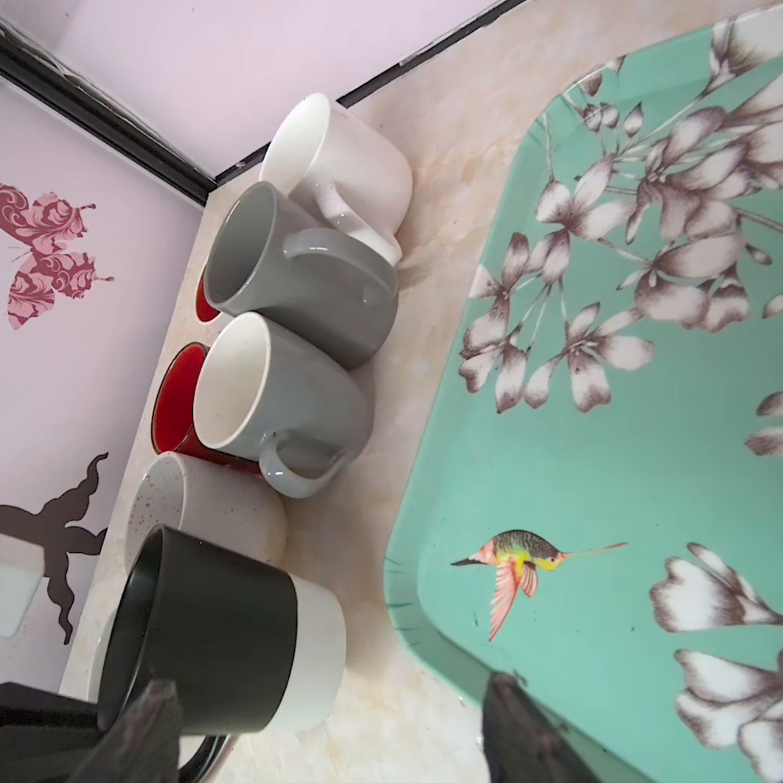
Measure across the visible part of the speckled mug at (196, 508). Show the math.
Real span ≈ 12.0 cm
Edges: (129, 508), (283, 508)
Apparent span = 283 − 129 = 154 px
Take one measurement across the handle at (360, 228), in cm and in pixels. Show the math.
Real span ≈ 7.1 cm
Edges: (315, 187), (397, 262)
Apparent span = √((397 − 315)² + (262 − 187)²) = 111 px
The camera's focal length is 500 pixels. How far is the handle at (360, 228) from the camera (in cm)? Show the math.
Distance from the camera = focal length × real span / apparent span = 500 × 7.1 / 111 = 32.0 cm
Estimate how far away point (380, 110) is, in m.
0.451
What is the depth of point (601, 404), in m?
0.234
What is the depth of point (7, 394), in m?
0.633
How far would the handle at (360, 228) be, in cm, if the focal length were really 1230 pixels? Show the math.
Distance from the camera = focal length × real span / apparent span = 1230 × 7.1 / 111 = 78.7 cm
